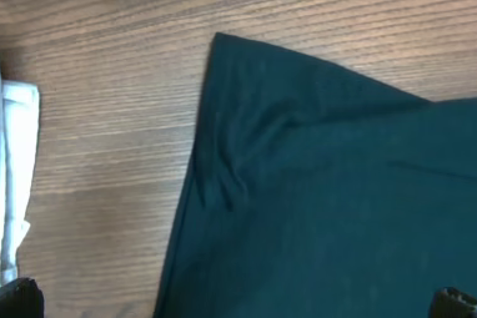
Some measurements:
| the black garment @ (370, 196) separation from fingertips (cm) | 27 |
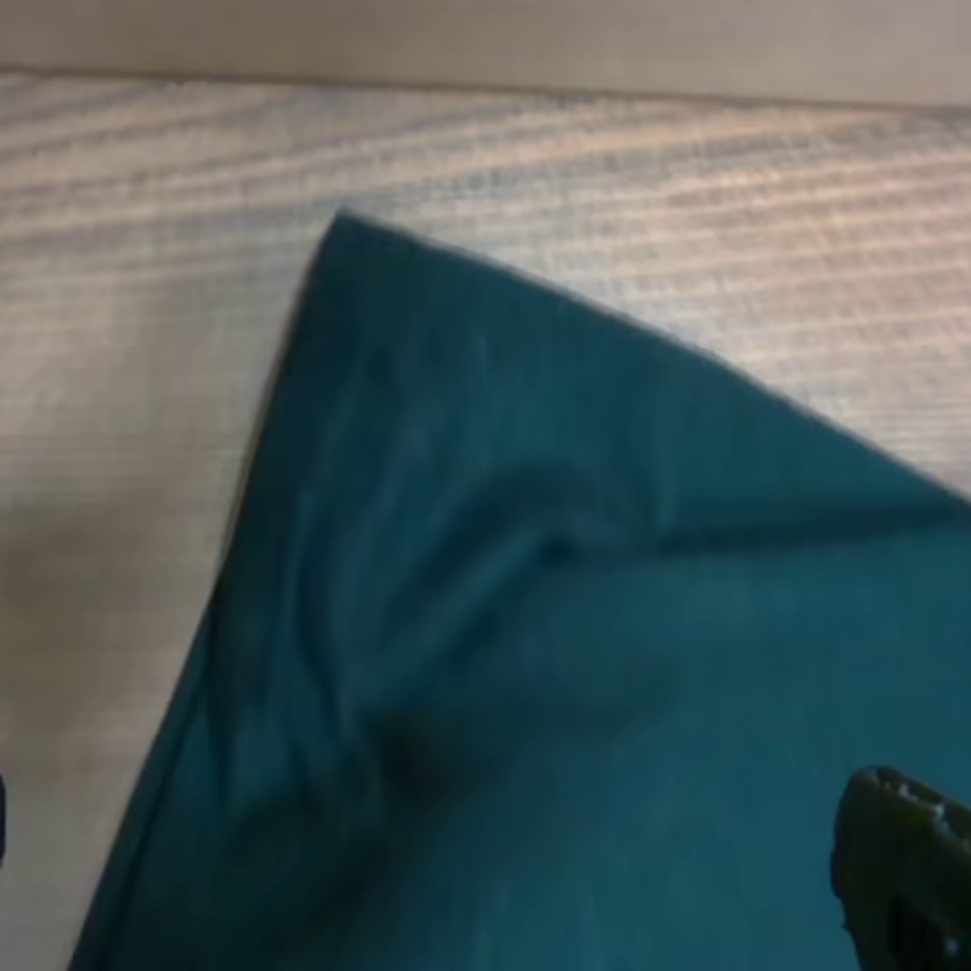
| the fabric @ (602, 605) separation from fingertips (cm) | 13 |
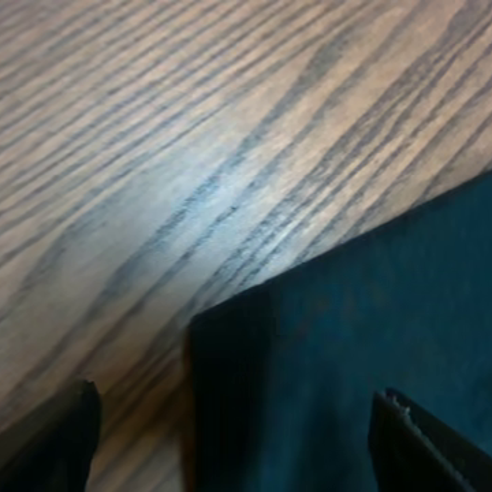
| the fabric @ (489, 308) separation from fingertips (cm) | 9 |
